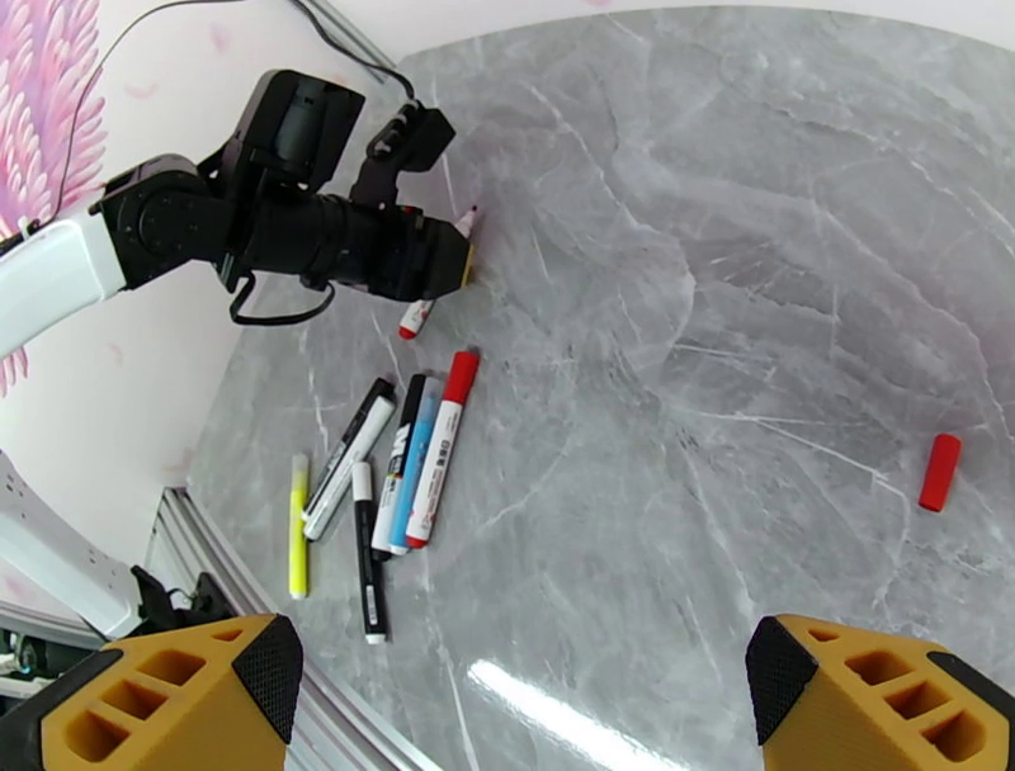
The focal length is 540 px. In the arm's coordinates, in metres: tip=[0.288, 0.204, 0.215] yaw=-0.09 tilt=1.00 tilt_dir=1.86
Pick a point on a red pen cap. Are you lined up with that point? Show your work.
Red pen cap: at (939, 471)
Going straight down, the gripper lands at: (721, 616)
Gap right in the image ≈ 0.131 m
Gap up in the image ≈ 0.051 m
Image right, in the arm's axes = (cos(yaw), sin(yaw)) = (cos(-0.09), sin(-0.09)) = (0.996, -0.090)
Image up, in the arm's axes = (-sin(yaw), cos(yaw)) = (0.090, 0.996)
Move = gap right × image right + gap up × image up = 0.131 × (0.996, -0.090) + 0.051 × (0.090, 0.996) = (0.135, 0.039) m
Goal = tip + move = (0.288, 0.204) + (0.135, 0.039) = (0.423, 0.243) m
Distance to move = √(0.135² + 0.039²) = 0.141 m
Lined up (within 0.02 m)? 0.141 ≥ 0.02, so no
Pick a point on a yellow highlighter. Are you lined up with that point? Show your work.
Yellow highlighter: at (300, 528)
Going straight down, the gripper lands at: (721, 616)
Gap right in the image ≈ -0.342 m
Gap up in the image ≈ 0.077 m
Image right, in the arm's axes = (cos(yaw), sin(yaw)) = (cos(-0.09), sin(-0.09)) = (0.996, -0.090)
Image up, in the arm's axes = (-sin(yaw), cos(yaw)) = (0.090, 0.996)
Move = gap right × image right + gap up × image up = -0.342 × (0.996, -0.090) + 0.077 × (0.090, 0.996) = (-0.334, 0.107) m
Goal = tip + move = (0.288, 0.204) + (-0.334, 0.107) = (-0.046, 0.311) m
Distance to move = √((-0.334)² + 0.107²) = 0.351 m
Lined up (within 0.02 m)? 0.351 ≥ 0.02, so no
